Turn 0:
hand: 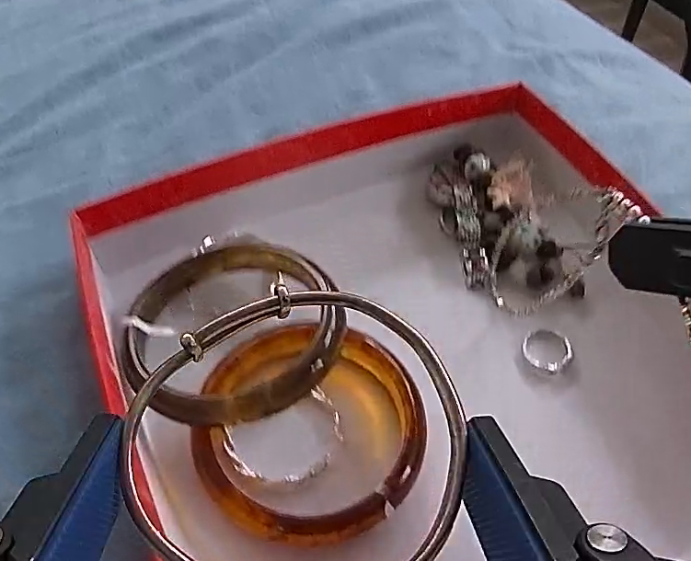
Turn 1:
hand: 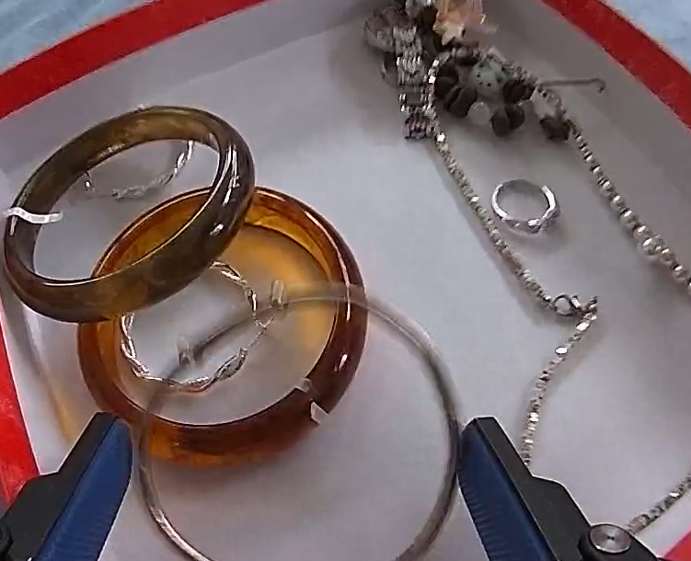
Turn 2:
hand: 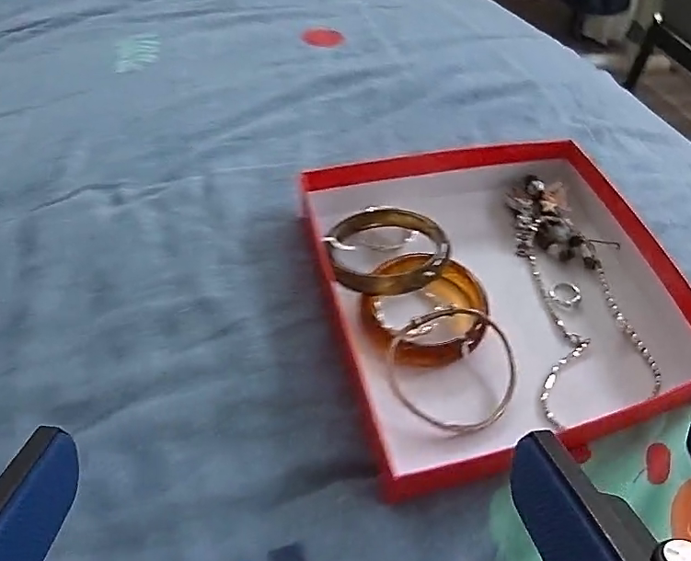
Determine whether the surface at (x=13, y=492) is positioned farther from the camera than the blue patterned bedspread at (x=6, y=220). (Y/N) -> N
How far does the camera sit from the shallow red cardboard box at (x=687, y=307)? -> It's about 0.295 m away.
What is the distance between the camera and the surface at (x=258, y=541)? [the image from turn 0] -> That's 0.158 m.
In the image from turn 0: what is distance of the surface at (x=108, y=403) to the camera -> Depth: 0.147 m.
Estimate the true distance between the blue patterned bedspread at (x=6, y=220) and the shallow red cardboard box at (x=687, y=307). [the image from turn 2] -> It's about 0.455 m.
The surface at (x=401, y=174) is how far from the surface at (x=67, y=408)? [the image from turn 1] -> Somewhere around 0.115 m.
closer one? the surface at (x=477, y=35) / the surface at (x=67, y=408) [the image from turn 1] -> The surface at (x=67, y=408), it seems.
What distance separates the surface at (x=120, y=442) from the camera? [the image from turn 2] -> Estimated at 0.254 m.
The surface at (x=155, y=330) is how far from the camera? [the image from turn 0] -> Maybe 0.189 m.
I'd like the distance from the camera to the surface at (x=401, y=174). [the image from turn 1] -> Roughly 0.168 m from the viewpoint.
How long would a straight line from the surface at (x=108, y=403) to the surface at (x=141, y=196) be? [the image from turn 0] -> 0.084 m
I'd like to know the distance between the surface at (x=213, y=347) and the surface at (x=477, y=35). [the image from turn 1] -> Roughly 0.152 m.
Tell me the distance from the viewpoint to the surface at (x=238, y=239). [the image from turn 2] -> Looks like 0.345 m.
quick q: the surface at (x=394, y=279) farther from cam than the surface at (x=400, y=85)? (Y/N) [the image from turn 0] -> N
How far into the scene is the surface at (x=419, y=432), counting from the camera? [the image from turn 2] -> Somewhere near 0.273 m.
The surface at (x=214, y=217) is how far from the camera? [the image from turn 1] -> The surface at (x=214, y=217) sits about 0.134 m away.
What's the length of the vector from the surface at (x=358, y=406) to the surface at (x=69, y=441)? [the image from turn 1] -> approx 0.071 m
